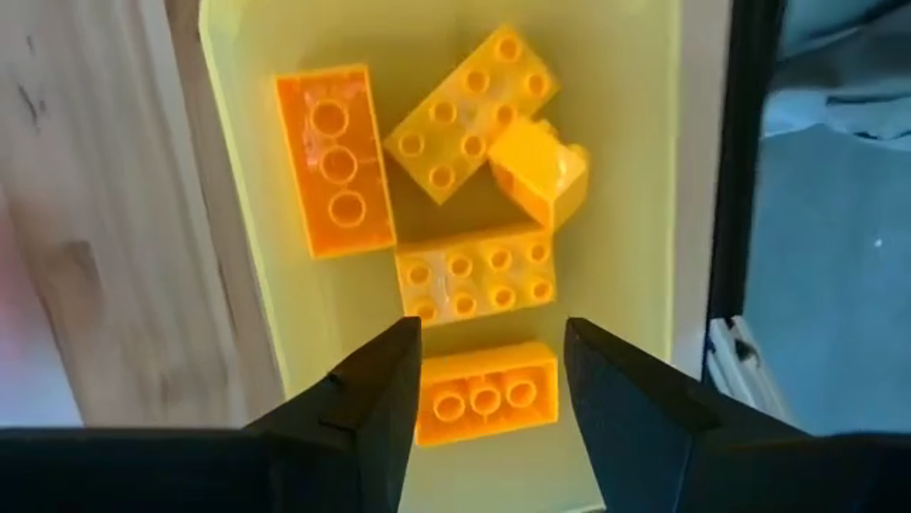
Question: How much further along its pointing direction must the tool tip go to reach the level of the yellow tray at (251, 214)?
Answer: 88 millimeters

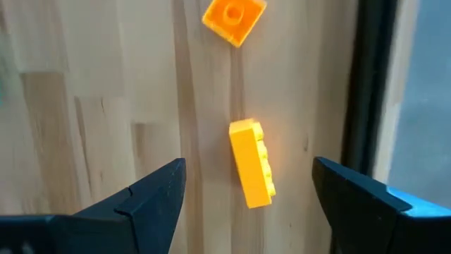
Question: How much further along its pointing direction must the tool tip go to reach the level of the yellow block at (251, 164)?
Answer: 52 millimeters

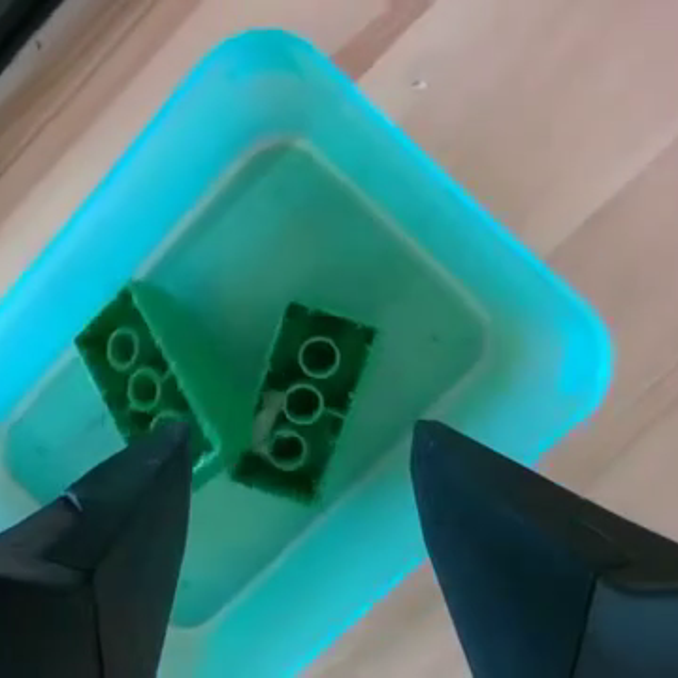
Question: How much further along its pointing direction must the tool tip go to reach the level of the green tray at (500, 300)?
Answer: 101 millimeters

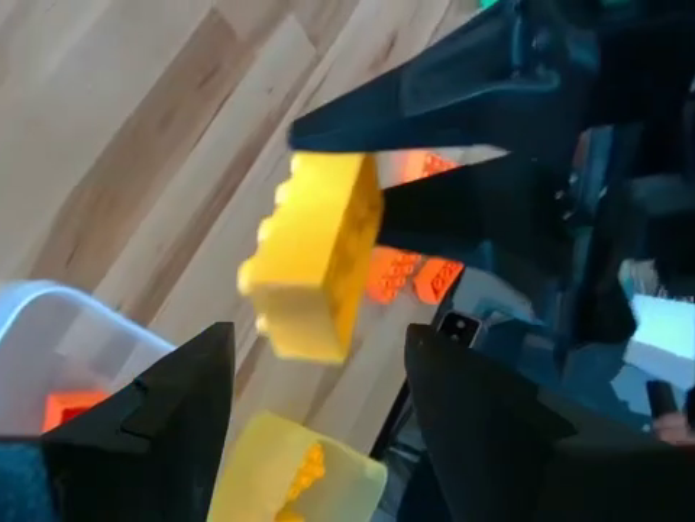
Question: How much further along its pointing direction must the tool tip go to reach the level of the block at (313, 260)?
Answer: 19 millimeters

